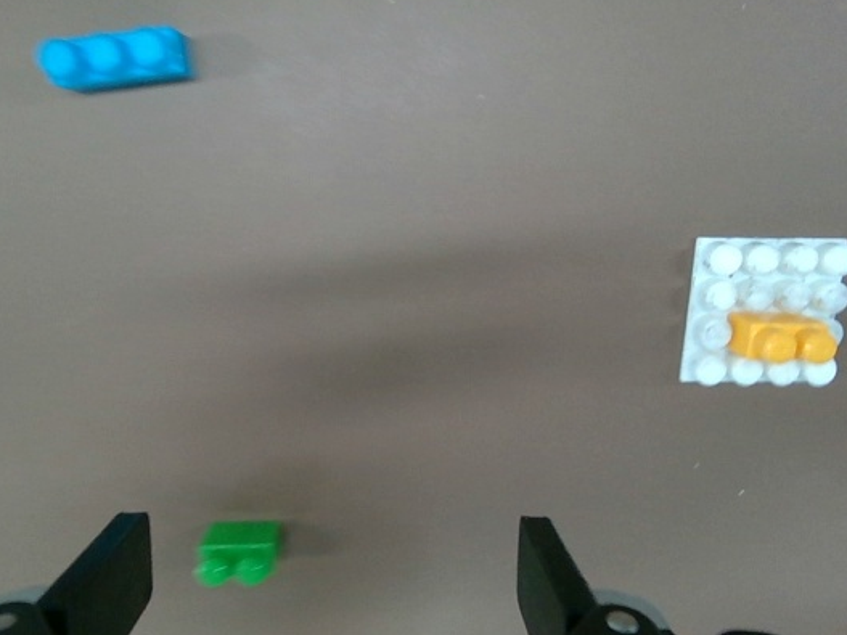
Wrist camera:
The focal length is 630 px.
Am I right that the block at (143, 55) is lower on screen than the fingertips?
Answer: no
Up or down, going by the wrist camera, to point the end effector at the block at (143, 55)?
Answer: up
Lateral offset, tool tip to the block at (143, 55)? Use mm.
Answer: left by 155
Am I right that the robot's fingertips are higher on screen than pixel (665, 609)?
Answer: yes
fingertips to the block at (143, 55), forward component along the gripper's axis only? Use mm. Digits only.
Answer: 293
